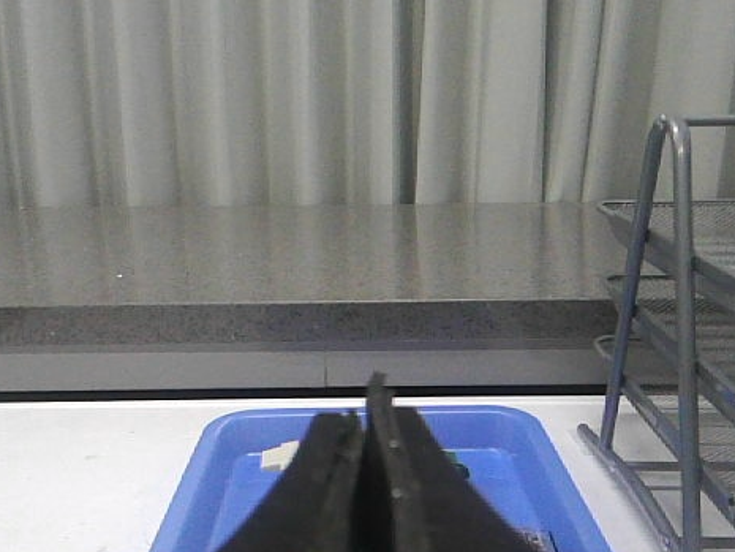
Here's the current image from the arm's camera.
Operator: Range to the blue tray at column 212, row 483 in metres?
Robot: 0.55 m
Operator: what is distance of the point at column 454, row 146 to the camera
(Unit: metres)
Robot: 1.36 m
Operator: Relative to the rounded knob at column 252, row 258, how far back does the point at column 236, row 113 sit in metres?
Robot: not in the image
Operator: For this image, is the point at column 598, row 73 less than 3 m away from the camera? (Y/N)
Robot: Y
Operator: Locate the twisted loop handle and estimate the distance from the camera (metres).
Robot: can't see any twisted loop handle
